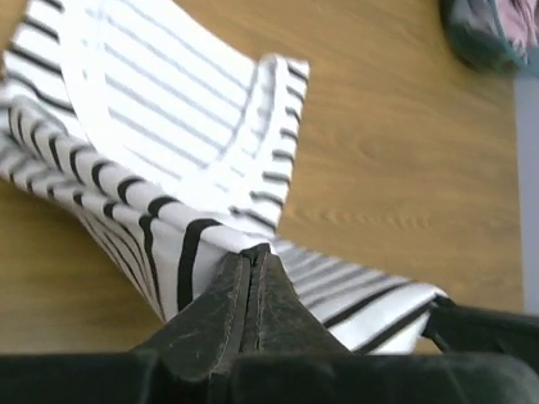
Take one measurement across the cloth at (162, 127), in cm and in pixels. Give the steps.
Real size: about 27.0 cm
Opposite edges: (26, 8), (412, 347)
Size in pixels = sqrt((412 - 26)^2 + (347 - 8)^2) = 514 px
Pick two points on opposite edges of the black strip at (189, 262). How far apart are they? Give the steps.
Real size: about 2.9 cm
Opposite edges: (177, 298), (206, 218)
Size in pixels = sqrt((206 - 177)^2 + (298 - 218)^2) = 85 px
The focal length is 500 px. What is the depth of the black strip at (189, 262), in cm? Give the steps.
Distance from the camera = focal length * real size / size in pixels = 500 * 2.9 / 85 = 17.1 cm
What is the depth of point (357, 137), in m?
0.476
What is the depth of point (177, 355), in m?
0.075
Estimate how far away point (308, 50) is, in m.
0.439
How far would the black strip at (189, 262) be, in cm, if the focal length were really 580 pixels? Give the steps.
Distance from the camera = focal length * real size / size in pixels = 580 * 2.9 / 85 = 19.8 cm
